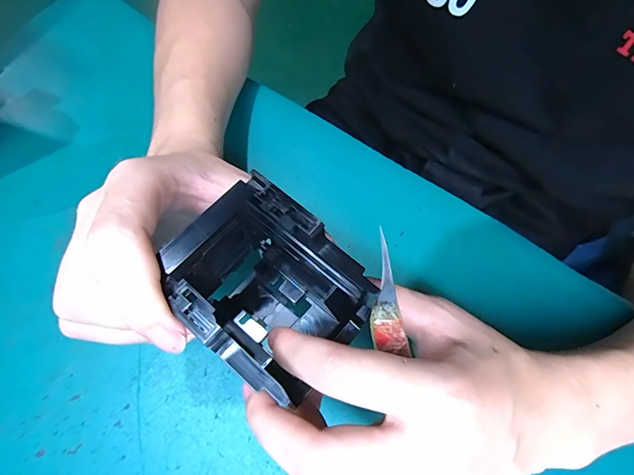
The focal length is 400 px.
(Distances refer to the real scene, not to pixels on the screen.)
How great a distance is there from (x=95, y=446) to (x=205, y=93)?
240 millimetres

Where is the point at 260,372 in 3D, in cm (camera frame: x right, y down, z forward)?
(-2.0, 4.7, 13.8)

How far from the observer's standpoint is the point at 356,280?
0.152 meters

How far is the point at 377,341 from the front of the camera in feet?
0.568

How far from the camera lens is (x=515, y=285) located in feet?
0.972

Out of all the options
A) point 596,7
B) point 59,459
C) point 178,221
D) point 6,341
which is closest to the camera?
point 178,221

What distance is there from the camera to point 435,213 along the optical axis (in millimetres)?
317

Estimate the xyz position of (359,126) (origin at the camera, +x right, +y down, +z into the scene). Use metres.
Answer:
(0.048, -0.126, 0.448)

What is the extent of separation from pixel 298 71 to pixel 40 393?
431 mm

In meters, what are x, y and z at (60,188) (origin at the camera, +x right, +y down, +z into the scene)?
(-0.204, -0.039, 0.316)

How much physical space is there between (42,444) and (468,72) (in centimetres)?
38.6

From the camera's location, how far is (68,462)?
250mm

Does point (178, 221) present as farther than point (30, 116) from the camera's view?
No

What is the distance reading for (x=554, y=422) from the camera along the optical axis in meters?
0.176

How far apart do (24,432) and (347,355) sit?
0.240 meters

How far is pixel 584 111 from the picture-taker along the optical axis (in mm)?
280

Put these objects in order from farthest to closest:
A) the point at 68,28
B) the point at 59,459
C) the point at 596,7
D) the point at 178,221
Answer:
the point at 68,28
the point at 59,459
the point at 596,7
the point at 178,221

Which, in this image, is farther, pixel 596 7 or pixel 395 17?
pixel 395 17

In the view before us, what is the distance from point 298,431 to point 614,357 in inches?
6.42

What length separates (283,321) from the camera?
197 millimetres

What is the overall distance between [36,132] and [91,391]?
0.219 meters

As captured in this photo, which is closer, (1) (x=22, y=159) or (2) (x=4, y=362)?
(2) (x=4, y=362)

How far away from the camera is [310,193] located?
32.1 centimetres
